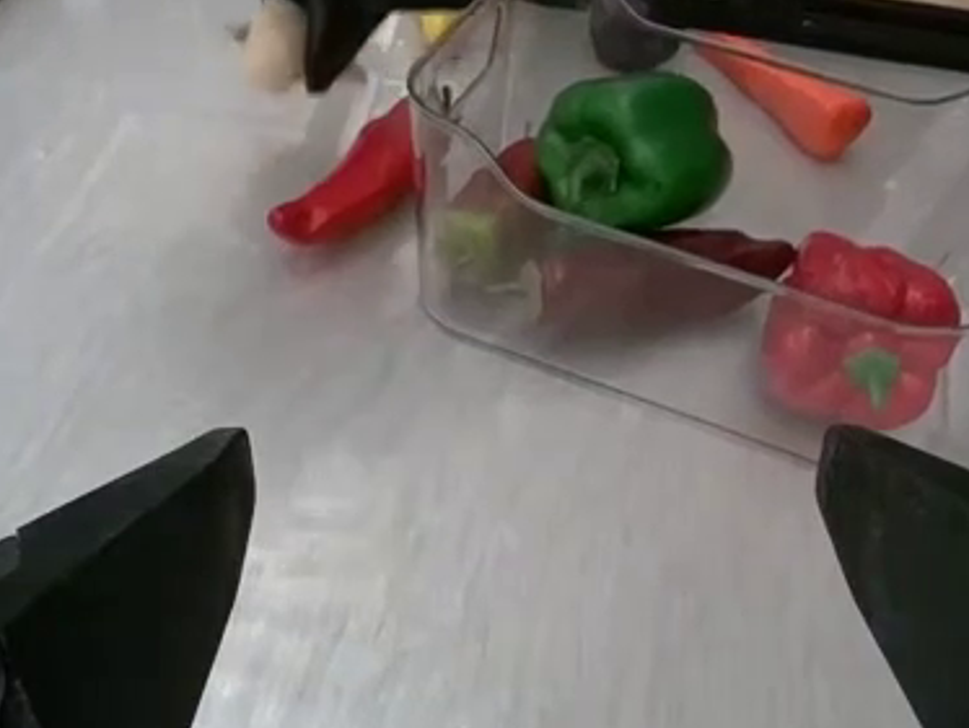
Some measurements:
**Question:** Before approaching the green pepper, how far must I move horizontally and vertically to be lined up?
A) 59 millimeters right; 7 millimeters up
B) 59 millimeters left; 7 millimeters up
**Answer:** A) 59 millimeters right; 7 millimeters up

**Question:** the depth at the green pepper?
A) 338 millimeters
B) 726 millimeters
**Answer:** A) 338 millimeters

